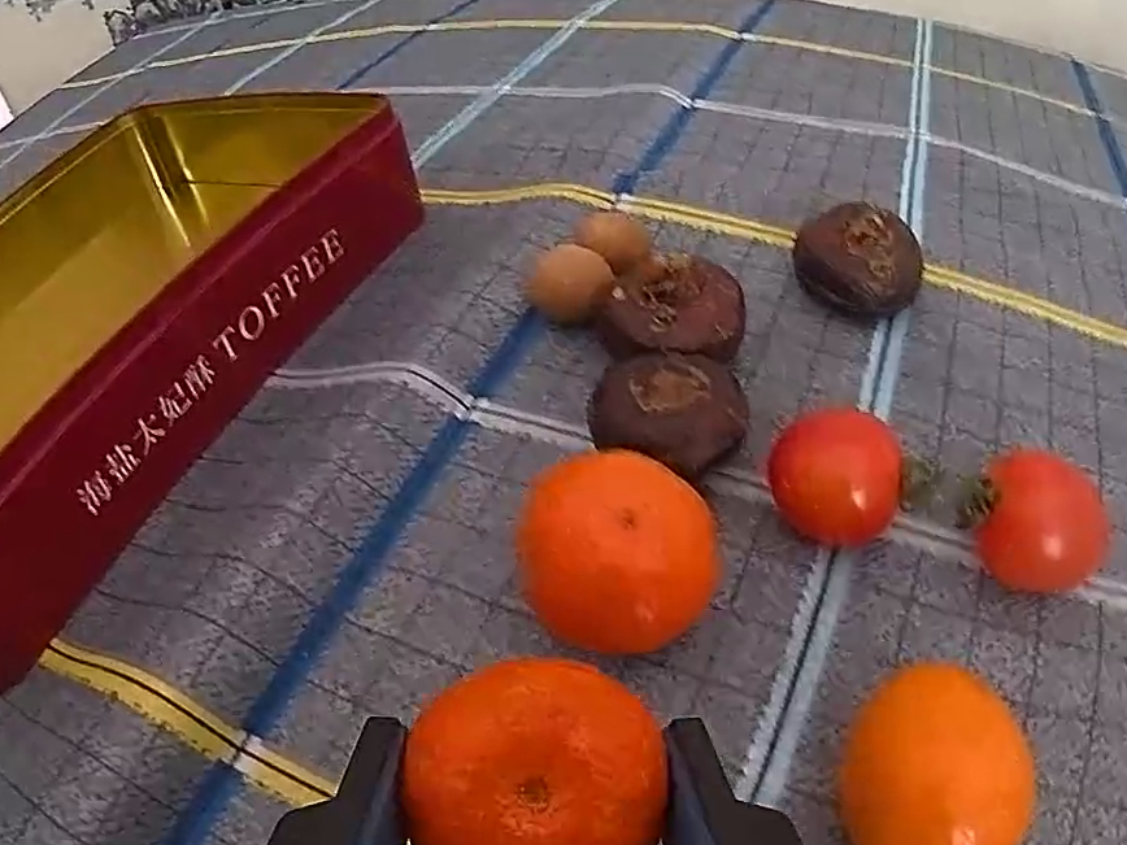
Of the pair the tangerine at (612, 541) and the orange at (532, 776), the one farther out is the tangerine.
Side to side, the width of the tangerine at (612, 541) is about 3.9cm.
